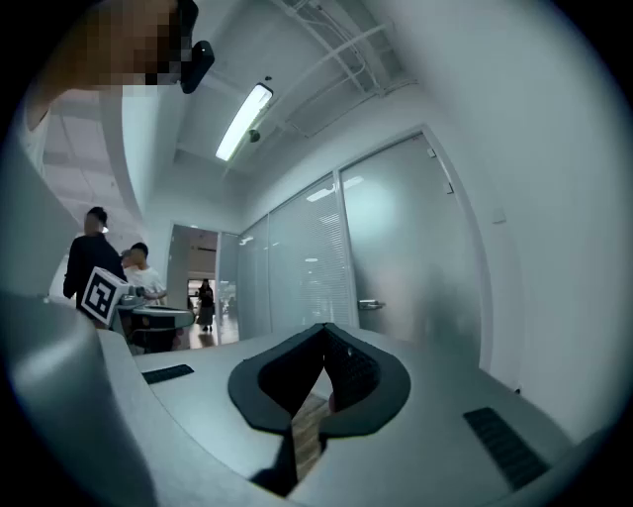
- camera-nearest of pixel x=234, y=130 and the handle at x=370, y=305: the handle at x=370, y=305
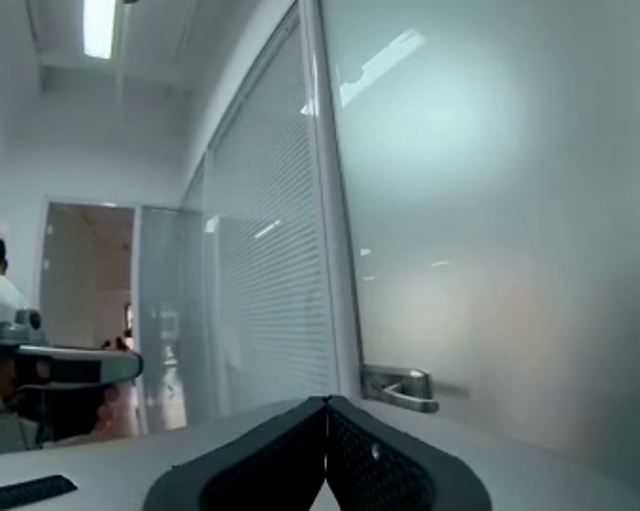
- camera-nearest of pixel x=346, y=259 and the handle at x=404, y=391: the handle at x=404, y=391
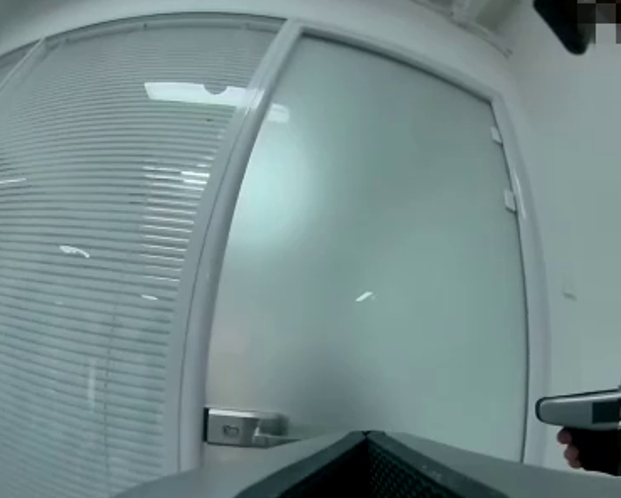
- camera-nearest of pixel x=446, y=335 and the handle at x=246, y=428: the handle at x=246, y=428
